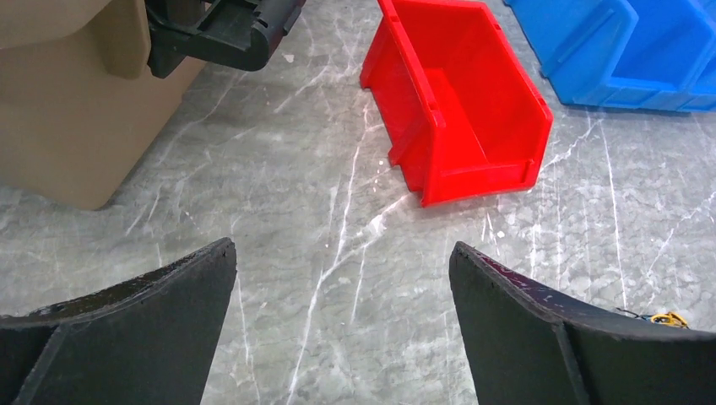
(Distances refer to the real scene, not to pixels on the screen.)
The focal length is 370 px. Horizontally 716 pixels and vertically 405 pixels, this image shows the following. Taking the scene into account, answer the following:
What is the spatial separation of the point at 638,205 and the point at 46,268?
54.9cm

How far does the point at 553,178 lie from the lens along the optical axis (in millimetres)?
390

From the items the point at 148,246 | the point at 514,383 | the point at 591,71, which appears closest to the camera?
the point at 514,383

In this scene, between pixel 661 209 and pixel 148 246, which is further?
pixel 661 209

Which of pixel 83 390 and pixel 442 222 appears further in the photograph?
pixel 442 222

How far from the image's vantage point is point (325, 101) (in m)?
0.338

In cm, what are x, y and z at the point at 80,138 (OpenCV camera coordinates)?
(-13.8, -3.3, 18.0)

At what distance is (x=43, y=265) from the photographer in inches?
8.49

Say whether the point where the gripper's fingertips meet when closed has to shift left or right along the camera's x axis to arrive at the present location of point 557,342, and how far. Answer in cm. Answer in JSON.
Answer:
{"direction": "right", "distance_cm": 4.4}

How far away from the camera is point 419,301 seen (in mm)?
281

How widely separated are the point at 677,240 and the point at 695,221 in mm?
56

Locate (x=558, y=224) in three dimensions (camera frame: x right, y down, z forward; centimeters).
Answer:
(20.1, 2.0, 36.2)

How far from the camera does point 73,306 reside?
0.260ft

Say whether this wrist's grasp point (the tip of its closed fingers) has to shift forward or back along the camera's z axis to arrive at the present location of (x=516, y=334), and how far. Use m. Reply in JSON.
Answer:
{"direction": "back", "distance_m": 0.063}

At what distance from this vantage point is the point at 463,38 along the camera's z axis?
36.9cm

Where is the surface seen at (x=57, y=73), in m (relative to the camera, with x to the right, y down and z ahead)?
(-0.119, -0.052, 0.143)

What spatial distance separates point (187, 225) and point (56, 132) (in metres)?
0.103

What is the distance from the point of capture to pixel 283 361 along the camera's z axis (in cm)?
23.4

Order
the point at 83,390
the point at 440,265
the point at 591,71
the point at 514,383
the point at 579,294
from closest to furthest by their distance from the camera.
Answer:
the point at 83,390, the point at 514,383, the point at 440,265, the point at 579,294, the point at 591,71

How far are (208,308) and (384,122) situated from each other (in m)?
0.261

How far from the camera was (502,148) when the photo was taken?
347 mm

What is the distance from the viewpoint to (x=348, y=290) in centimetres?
26.7

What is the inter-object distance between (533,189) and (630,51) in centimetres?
29.9

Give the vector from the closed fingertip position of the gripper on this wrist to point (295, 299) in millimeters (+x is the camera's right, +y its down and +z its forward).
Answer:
(-36, 49, 103)

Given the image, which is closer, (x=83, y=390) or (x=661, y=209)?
(x=83, y=390)

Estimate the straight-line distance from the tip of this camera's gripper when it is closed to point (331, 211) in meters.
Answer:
0.143

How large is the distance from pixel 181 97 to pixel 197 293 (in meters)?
0.220
